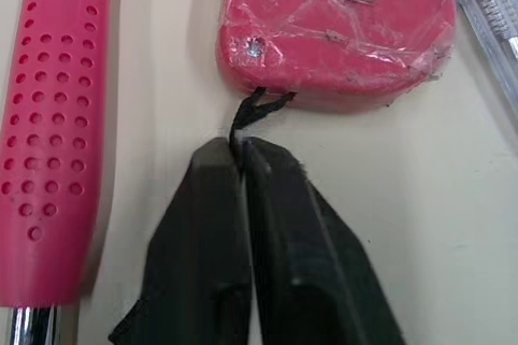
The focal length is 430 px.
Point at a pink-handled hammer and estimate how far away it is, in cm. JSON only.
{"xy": [55, 100], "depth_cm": 9.6}
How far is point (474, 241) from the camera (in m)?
0.107
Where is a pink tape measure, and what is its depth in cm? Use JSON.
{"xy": [335, 2], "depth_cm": 10.4}
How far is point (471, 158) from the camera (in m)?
0.115
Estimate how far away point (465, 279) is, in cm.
10.4
